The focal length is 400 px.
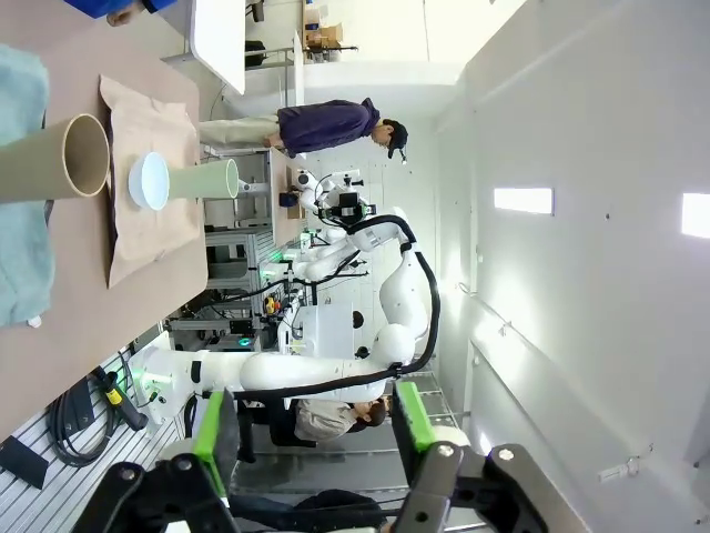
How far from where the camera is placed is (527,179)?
286.5 centimetres

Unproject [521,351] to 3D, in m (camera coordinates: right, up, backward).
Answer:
(1.395, -0.609, -2.961)

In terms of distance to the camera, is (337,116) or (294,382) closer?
(294,382)

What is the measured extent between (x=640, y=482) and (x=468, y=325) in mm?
2982

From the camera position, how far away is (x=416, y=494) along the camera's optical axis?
0.083 meters

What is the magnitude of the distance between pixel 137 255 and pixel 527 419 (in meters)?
2.941

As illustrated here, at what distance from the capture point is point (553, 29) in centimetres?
214.3

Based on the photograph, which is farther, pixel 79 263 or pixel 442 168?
pixel 442 168

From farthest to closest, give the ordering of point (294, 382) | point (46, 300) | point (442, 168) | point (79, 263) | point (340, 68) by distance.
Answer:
point (442, 168), point (340, 68), point (294, 382), point (79, 263), point (46, 300)

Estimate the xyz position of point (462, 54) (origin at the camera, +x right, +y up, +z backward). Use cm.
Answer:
(147.3, 279.8, -447.1)

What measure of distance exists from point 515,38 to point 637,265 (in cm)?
225.9

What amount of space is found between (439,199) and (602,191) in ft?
11.911

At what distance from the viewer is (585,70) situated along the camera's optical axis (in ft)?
6.160

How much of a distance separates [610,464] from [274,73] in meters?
4.666

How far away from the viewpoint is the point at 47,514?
1.612ft

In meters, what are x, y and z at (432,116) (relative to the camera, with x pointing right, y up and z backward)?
(1.180, 2.185, -5.181)

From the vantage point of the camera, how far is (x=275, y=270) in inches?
107.49

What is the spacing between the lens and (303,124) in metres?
2.487

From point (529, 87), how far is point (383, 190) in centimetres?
307.1

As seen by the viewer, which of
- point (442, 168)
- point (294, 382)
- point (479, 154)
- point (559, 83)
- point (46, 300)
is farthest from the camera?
point (442, 168)

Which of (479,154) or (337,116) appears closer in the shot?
(337,116)

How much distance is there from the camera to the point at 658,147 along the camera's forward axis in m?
1.371

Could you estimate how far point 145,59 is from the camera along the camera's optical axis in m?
0.708
